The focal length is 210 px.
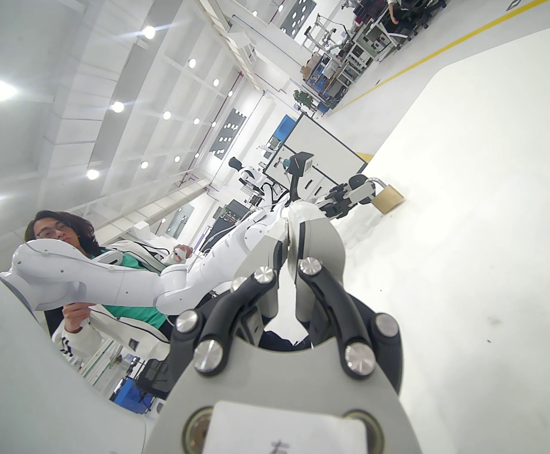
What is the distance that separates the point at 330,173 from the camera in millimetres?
2635

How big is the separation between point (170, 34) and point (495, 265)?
4946 millimetres

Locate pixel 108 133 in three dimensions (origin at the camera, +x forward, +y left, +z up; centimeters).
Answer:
(344.8, 294.8, 151.0)

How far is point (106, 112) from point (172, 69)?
155.4 centimetres

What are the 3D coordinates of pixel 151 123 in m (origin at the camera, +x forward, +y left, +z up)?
(4.212, 2.597, 2.035)

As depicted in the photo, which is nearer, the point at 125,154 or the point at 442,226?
the point at 442,226

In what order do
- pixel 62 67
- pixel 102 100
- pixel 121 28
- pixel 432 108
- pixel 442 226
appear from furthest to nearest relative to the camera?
pixel 102 100, pixel 121 28, pixel 62 67, pixel 432 108, pixel 442 226

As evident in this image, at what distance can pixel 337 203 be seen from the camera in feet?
1.25

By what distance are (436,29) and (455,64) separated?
4103mm

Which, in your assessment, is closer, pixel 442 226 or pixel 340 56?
pixel 442 226

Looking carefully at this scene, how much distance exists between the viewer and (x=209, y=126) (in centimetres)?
593.8

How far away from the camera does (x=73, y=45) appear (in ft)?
7.08

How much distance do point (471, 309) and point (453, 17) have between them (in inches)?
169.31

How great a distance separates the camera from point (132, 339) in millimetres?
810

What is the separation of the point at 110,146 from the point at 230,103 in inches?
136.00

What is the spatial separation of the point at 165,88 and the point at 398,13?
482.6 centimetres

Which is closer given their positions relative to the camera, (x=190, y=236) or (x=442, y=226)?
(x=442, y=226)

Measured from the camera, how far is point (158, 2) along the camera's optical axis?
9.097ft

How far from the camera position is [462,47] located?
1893mm

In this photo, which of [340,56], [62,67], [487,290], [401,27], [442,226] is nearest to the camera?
[487,290]

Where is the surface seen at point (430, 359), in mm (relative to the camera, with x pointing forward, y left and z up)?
(175, -142, -128)

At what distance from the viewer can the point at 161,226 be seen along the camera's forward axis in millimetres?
6045

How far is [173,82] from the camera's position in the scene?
405.2cm
